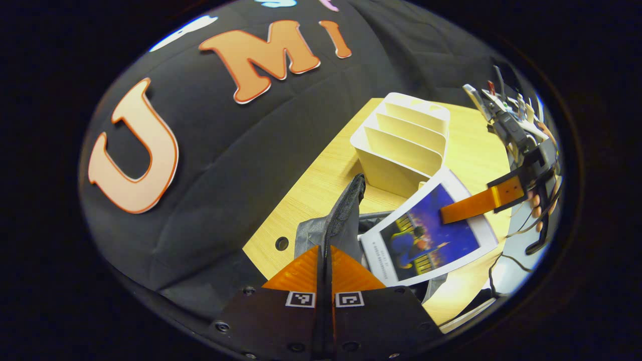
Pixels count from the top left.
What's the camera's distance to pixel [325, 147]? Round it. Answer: Approx. 72cm
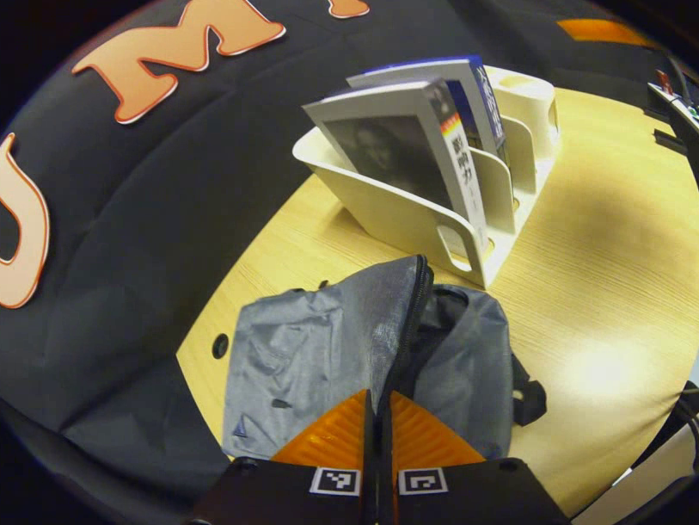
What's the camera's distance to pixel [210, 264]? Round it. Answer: Approx. 56cm
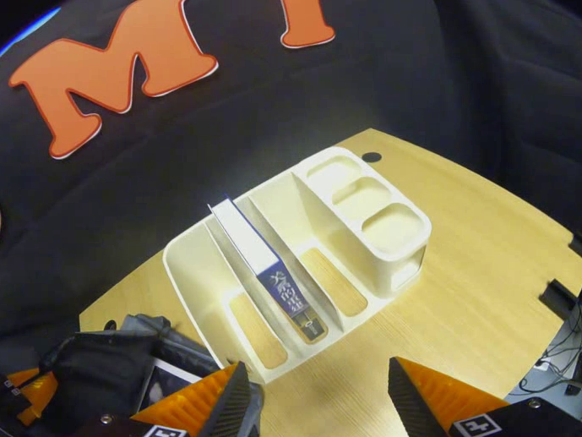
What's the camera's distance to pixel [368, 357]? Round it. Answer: Approx. 33cm
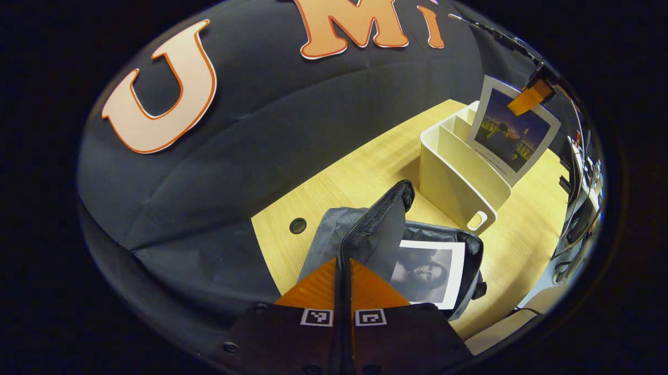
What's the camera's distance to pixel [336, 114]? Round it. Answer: Approx. 46cm
